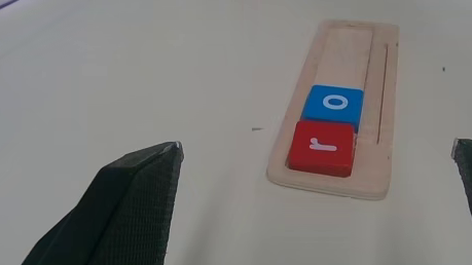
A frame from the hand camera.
Question: I'd like to know the width of the red block seen at 322,145. I need it in mm. Reply in plain English.
Answer: I'd say 30 mm.

